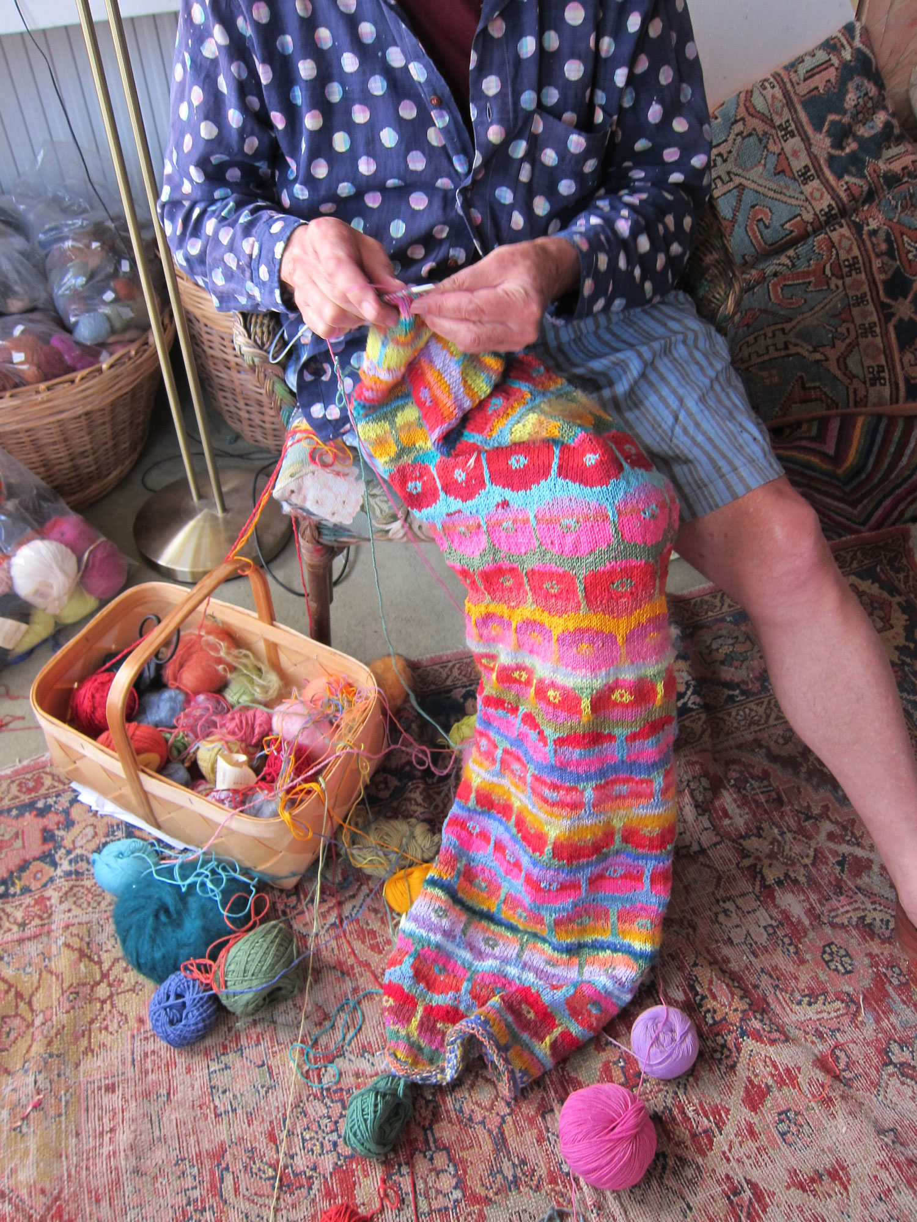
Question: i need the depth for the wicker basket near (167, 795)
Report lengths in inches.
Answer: Relative to the camera, the wicker basket near (167, 795) sits at a depth of 44.7 in.

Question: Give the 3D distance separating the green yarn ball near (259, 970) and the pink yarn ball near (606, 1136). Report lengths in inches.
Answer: The segment joining the green yarn ball near (259, 970) and the pink yarn ball near (606, 1136) has a length of 13.9 in.

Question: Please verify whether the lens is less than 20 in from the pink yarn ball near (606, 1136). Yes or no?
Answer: no

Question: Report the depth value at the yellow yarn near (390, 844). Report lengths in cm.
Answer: From the lens, the yellow yarn near (390, 844) is about 119.3 cm away.

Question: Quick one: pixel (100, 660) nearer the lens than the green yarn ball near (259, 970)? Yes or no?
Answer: no

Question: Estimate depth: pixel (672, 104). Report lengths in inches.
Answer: The estimated depth of pixel (672, 104) from the camera is 42.1 in.

